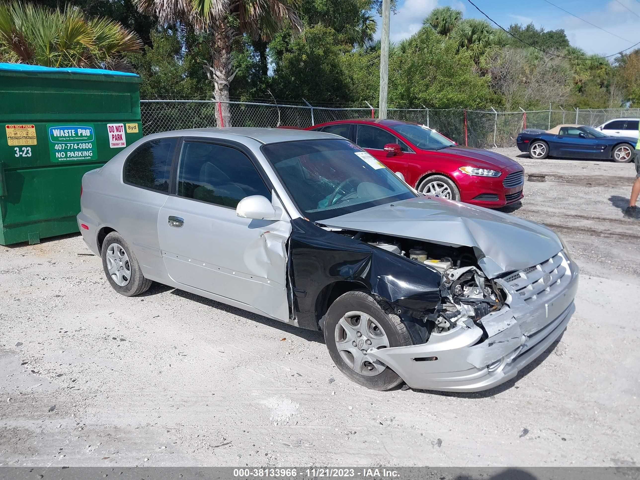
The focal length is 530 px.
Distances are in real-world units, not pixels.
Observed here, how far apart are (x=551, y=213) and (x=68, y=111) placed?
7923mm

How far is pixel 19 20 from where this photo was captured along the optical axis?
9477 millimetres

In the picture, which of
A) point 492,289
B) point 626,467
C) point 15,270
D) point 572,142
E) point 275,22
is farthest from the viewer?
point 572,142

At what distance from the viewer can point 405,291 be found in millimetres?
3180

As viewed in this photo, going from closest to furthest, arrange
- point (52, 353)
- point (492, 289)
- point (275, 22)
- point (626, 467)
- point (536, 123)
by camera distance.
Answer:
point (626, 467)
point (492, 289)
point (52, 353)
point (275, 22)
point (536, 123)

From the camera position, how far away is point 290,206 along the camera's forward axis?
3.97 meters

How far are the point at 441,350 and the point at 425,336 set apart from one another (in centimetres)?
20

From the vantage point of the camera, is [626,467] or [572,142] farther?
[572,142]

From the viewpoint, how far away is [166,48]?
15328 millimetres

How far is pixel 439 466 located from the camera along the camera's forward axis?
294 centimetres

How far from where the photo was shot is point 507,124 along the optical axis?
2441cm

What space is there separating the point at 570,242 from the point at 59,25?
941 centimetres

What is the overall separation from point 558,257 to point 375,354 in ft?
5.37

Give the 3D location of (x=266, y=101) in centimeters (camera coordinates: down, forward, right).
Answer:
(-471, 1809, -183)

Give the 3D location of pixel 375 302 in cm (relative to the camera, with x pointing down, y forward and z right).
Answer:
(40, 340, 36)

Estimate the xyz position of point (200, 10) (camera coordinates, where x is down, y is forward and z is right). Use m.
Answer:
(-4.81, 11.15, -2.49)

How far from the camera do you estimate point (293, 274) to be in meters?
3.84

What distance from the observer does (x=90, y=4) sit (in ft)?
54.0

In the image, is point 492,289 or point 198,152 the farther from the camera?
point 198,152

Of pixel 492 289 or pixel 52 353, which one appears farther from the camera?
pixel 52 353

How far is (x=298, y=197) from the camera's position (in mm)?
4070

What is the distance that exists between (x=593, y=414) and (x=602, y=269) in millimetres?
3320

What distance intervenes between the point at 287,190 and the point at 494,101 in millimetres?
26449
